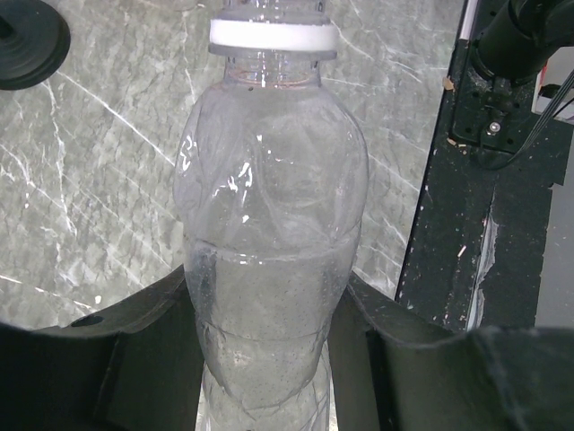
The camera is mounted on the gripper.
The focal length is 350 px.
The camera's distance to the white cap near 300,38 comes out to 8 centimeters.
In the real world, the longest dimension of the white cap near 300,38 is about 3 centimeters.
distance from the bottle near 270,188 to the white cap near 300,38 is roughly 3 centimeters
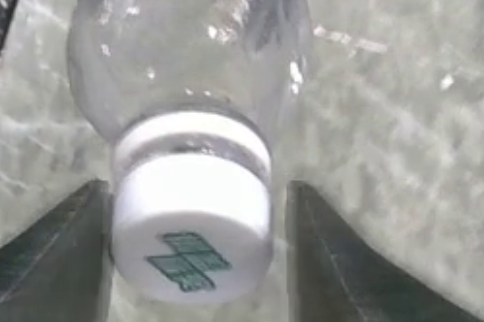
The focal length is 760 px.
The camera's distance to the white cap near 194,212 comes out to 13 centimeters.
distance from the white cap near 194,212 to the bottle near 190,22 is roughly 4 centimeters
